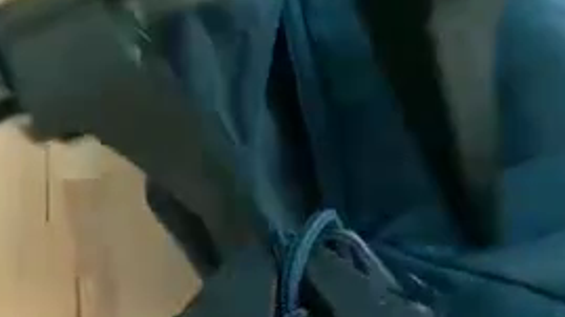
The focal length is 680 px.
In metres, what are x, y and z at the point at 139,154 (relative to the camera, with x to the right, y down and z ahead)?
(-0.029, -0.001, 0.137)

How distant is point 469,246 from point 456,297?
0.051ft

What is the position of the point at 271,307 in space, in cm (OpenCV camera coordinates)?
(-0.1, 1.7, 8.0)

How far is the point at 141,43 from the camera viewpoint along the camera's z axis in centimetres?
12.9

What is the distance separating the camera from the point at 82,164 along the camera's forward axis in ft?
0.777

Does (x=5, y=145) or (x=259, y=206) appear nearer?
(x=259, y=206)

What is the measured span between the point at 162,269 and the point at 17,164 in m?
0.062

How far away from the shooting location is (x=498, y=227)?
6.37 inches

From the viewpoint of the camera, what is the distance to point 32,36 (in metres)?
0.121

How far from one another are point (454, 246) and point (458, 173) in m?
0.017

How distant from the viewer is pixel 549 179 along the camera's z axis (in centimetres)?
16.8

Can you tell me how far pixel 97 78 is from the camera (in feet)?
0.411

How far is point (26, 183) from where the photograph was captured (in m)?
0.226

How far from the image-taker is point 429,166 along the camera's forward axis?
0.550 feet

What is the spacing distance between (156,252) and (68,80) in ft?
0.369

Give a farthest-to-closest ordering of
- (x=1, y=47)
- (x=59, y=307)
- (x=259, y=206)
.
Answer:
(x=59, y=307) → (x=259, y=206) → (x=1, y=47)

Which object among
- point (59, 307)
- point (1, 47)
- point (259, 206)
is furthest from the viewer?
point (59, 307)

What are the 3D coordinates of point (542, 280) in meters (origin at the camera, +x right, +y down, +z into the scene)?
(0.056, 0.026, 0.151)

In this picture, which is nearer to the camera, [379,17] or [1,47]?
[1,47]

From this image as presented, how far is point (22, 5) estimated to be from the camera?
0.430ft

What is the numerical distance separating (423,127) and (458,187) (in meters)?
0.016

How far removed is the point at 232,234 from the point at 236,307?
72 millimetres

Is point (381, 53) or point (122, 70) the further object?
point (381, 53)
